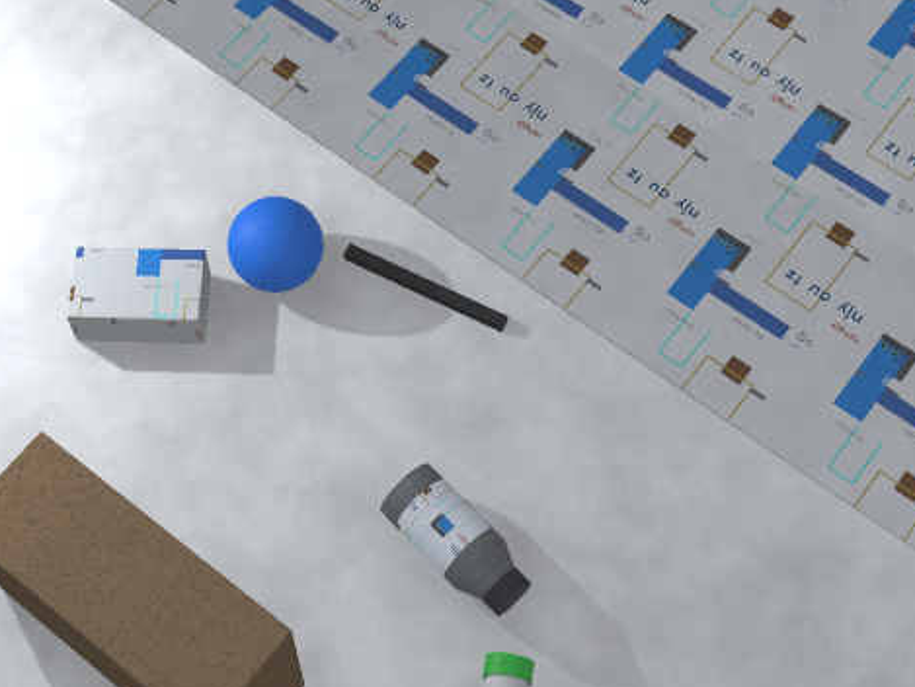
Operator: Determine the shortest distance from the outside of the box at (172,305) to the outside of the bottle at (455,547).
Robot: 177 mm.
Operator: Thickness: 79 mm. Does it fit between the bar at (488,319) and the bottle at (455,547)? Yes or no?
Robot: Yes.
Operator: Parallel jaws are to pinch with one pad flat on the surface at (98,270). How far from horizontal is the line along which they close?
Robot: 90 degrees.
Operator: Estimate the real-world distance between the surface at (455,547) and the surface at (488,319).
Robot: 179 mm.
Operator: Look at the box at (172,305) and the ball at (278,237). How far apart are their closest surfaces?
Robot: 15 mm.
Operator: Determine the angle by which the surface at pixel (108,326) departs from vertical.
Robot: 1 degree.
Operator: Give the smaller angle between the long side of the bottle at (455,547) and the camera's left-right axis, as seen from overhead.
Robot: 46 degrees.
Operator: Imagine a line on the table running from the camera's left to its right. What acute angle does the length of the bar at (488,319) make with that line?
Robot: 27 degrees.
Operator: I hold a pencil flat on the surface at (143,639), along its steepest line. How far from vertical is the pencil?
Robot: 90 degrees.
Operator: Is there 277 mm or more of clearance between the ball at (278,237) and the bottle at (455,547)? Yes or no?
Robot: No.
